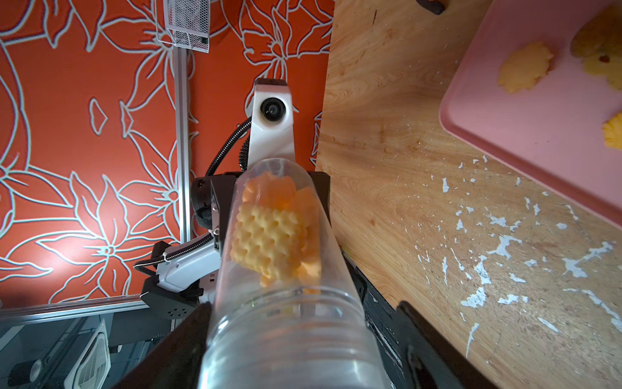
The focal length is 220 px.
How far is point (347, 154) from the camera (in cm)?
56.4
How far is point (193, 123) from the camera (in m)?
0.651
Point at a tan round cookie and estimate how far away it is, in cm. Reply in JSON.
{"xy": [523, 68], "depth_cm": 21.7}
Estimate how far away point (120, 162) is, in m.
0.616
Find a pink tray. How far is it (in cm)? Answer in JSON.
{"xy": [538, 128], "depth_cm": 21.6}
